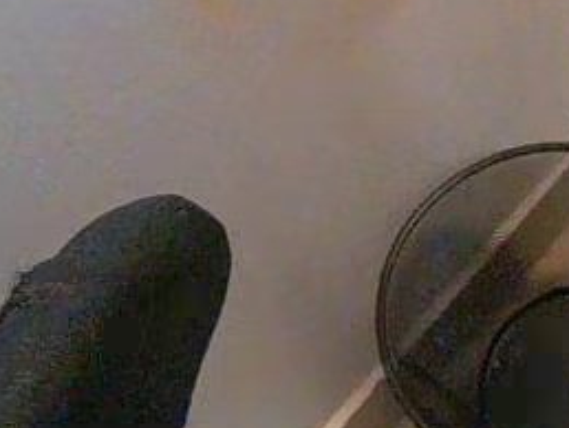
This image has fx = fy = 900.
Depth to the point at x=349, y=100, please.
58.7 cm.
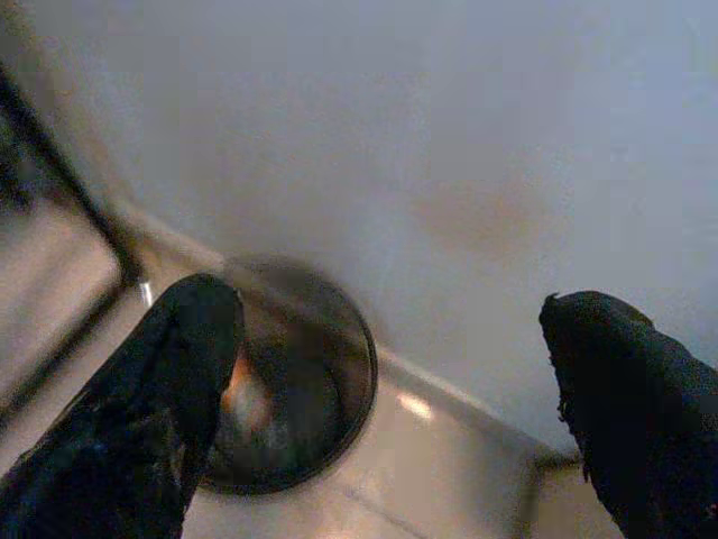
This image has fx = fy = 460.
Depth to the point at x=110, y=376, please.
6.4 cm.
